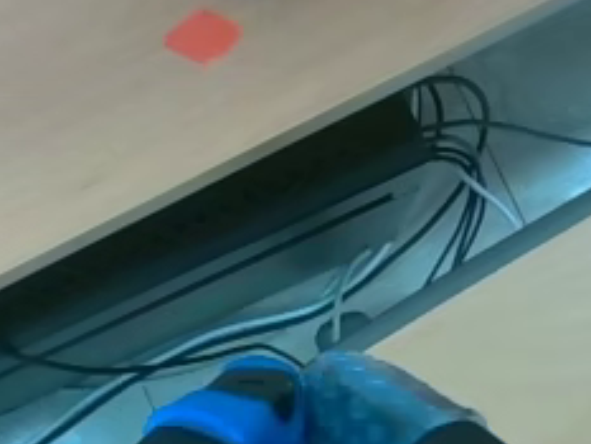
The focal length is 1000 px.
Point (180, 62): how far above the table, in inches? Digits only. 0.0
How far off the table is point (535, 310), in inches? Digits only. 0.8
